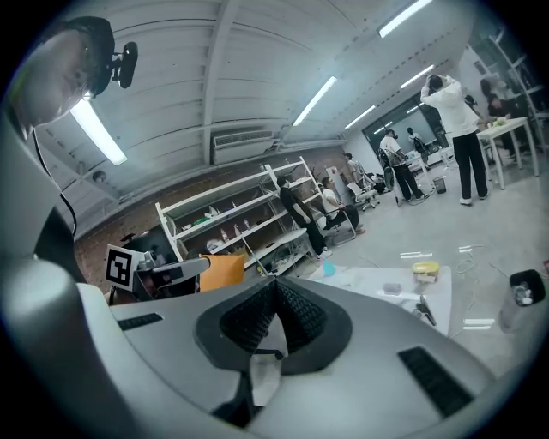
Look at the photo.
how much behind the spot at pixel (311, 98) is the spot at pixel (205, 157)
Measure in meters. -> About 0.53 metres further away.
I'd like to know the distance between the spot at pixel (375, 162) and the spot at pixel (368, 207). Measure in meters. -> Roughly 2.48 metres in a straight line.
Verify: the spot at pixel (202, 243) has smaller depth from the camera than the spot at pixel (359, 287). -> No.
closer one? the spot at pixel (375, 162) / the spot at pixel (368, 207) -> The spot at pixel (368, 207), it seems.
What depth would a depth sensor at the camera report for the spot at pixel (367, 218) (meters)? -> Its depth is about 2.67 metres.
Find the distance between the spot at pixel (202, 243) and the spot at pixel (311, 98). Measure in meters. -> The distance is about 3.25 metres.
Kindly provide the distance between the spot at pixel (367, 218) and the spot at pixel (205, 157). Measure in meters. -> It comes to 3.74 metres.
